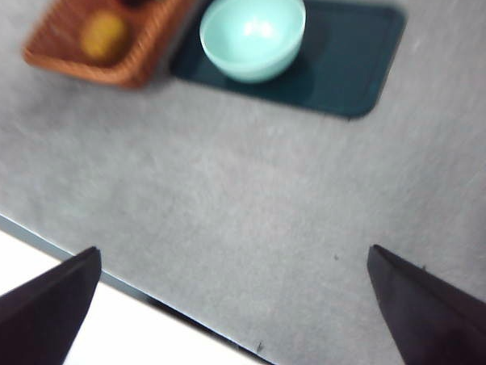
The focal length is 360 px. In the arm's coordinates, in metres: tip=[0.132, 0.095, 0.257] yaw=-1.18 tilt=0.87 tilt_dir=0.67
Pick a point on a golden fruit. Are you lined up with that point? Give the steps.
Golden fruit: pixel (102, 34)
Going straight down, the gripper lands at: (315, 316)
Error right in the picture ~ -0.229 m
Error up in the picture ~ 0.330 m
Picture right, in the arm's axes = (cos(yaw), sin(yaw)) = (cos(-1.18), sin(-1.18)) = (0.381, -0.925)
Picture up, in the arm's axes = (-sin(yaw), cos(yaw)) = (0.925, 0.381)
Move = error right * picture right + error up * picture up = -0.229 * (0.381, -0.925) + 0.330 * (0.925, 0.381) = (0.218, 0.338) m
Goal = tip + move = (0.132, 0.095) + (0.218, 0.338) = (0.350, 0.433) m
Distance to move = sqrt(0.218**2 + 0.338**2) = 0.402 m
Lined up (within 0.02 m)? 0.402 >= 0.02, so no
